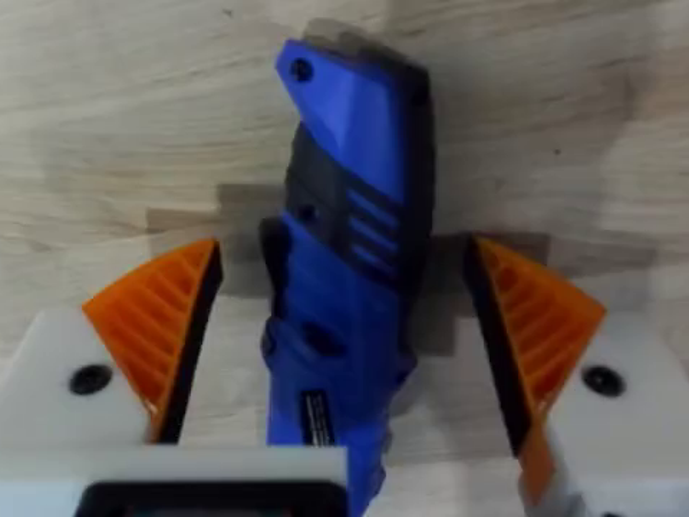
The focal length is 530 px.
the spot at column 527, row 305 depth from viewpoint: 168 millimetres.
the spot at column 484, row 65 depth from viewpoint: 177 millimetres.
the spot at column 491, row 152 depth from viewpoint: 188 millimetres.
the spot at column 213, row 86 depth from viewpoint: 183 millimetres.
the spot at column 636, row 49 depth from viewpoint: 172 millimetres.
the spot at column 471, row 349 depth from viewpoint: 222 millimetres.
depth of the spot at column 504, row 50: 174 millimetres.
